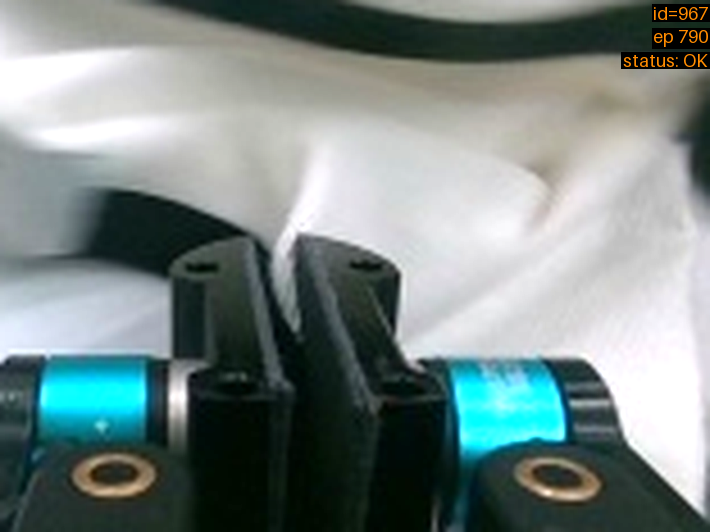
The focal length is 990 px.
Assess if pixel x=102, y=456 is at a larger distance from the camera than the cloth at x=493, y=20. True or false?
false
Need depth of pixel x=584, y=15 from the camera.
17.3 cm
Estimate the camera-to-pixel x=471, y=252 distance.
14.8 cm
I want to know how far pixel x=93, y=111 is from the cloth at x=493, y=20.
6.8 cm
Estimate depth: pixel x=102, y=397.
8.5 cm
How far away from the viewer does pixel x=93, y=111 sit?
13.3 cm
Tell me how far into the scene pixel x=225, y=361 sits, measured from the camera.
8.6 cm
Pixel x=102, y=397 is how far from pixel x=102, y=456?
1.2 cm
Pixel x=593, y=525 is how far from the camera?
7.2 cm
